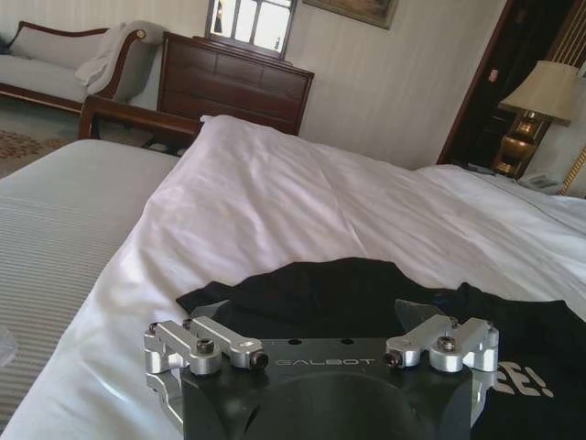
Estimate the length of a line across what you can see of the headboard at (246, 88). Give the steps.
Actual span: about 113.5 cm
Edges: (161, 70), (305, 102)
Span in the image = sqrt((305 - 161)^2 + (102 - 70)^2) = 148 px
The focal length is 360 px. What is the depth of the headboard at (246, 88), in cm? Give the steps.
Depth = focal length * actual span / span in the image = 360 * 113.5 / 148 = 276.1 cm
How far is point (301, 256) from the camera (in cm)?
61.3
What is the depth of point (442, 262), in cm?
75.2
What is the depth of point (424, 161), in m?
3.77
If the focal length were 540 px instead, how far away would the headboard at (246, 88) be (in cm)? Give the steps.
Depth = focal length * actual span / span in the image = 540 * 113.5 / 148 = 414.1 cm
